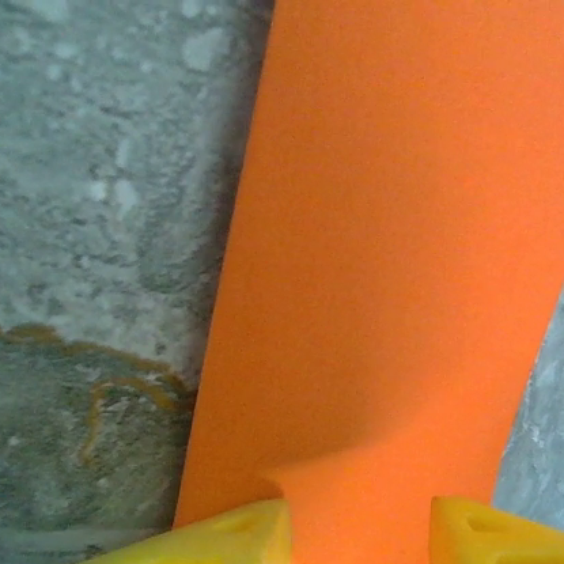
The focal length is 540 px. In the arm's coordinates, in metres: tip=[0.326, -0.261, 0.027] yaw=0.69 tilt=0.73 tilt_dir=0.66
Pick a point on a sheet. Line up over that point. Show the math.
Sheet: pixel (412, 231)
Going straight down, the gripper lands at: (325, 499)
Error right in the image ≈ 0.018 m
Error up in the image ≈ 0.047 m
Image right, in the arm's axes = (cos(yaw), sin(yaw)) = (cos(0.69), sin(0.69)) = (0.771, 0.637)
Image up, in the arm's axes = (-sin(yaw), cos(yaw)) = (-0.637, 0.771)
Move = error right · image right + error up · image up = 0.018 · (0.771, 0.637) + 0.047 · (-0.637, 0.771) = (-0.016, 0.048) m
Goal = tip + move = (0.326, -0.261) + (-0.016, 0.048) = (0.310, -0.213) m
Distance to move = √((-0.016)² + 0.048²) = 0.051 m
Lined up to begin with (within 0.02 m)? 0.051 ≥ 0.02, so no
